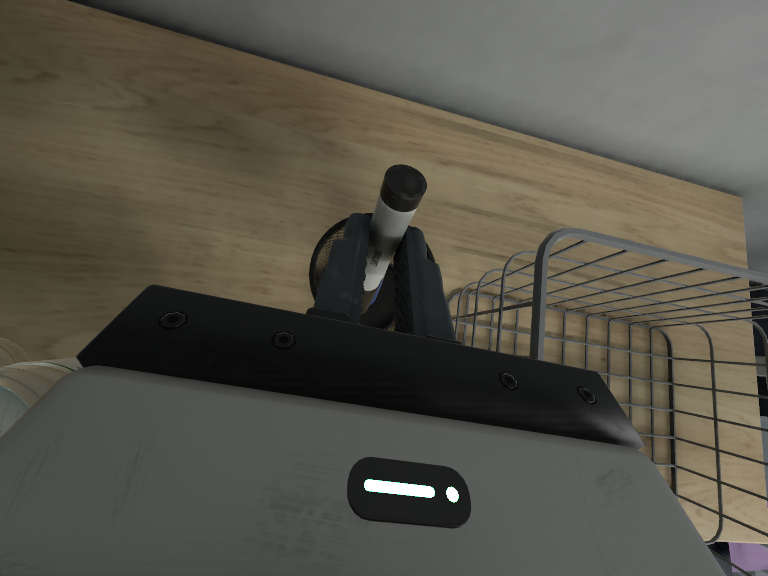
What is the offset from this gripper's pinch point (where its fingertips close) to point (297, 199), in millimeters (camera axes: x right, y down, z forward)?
(-83, -59, 131)

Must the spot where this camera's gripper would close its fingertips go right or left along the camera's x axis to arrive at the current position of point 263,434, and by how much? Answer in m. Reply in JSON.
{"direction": "left", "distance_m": 0.018}

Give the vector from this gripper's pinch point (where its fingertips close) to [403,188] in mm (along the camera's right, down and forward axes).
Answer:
(8, -12, -40)

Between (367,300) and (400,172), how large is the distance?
4.05 inches

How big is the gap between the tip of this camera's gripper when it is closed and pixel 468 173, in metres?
0.22

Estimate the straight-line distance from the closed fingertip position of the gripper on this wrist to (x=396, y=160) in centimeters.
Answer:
19.2

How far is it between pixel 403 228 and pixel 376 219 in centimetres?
1.2

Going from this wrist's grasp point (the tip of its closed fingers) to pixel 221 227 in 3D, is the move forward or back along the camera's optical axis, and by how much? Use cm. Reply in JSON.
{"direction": "forward", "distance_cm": 11.4}

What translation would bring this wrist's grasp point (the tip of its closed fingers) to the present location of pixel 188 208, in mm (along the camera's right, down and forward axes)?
(-174, -45, 111)

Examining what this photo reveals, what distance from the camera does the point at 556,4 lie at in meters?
0.22

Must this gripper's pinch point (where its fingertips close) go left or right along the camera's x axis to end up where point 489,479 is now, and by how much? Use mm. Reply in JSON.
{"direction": "right", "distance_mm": 18}

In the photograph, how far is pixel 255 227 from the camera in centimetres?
27.0

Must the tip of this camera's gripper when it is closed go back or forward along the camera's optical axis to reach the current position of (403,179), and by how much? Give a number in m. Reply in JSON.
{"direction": "back", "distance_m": 0.038}

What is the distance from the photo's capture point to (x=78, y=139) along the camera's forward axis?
253mm

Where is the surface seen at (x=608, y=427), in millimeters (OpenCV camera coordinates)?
(49, 31, 64)

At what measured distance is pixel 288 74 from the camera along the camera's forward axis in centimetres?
30.0

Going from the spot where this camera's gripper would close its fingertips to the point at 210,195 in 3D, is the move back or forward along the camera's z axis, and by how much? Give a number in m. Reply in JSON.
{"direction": "forward", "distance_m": 0.116}

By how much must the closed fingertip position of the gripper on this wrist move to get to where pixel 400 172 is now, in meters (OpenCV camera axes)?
(0.007, -0.019, -0.036)

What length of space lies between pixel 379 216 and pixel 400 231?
1.2cm

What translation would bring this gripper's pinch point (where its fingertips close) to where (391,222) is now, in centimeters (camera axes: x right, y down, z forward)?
(0.4, -0.1, -2.7)
